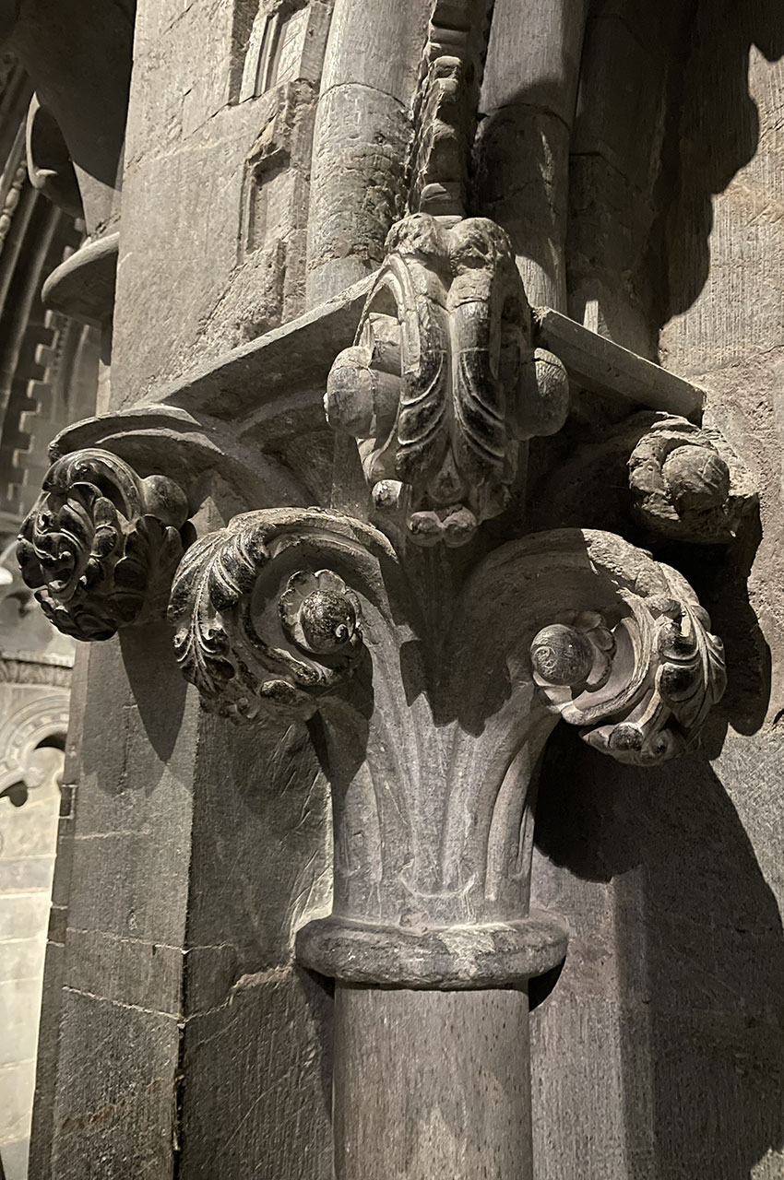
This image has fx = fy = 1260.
is the round stone bud at pixel <695, 478> closer than 420 mm to the camera
Answer yes or no.

no

Tell me the depth offset from the spiral scroll carving at pixel <261, 623> to the spot at pixel <302, 848>. A rough figure will do.

167 mm, approximately.

The spot at pixel <173, 794> is how far from the carved acanthus leaf at pixel <444, 379>? A rough figure will do.

~462 mm

the spot at pixel <173, 794> or the spot at pixel <562, 652> nearer to camera

That's the spot at pixel <562, 652>.

Say the depth of the carved acanthus leaf at pixel <444, 379>. A rough figure will do.

Roughly 853 mm.

Is the spot at pixel <359, 838> nearer than 2000 mm to the camera or not? Answer yes or no.

yes

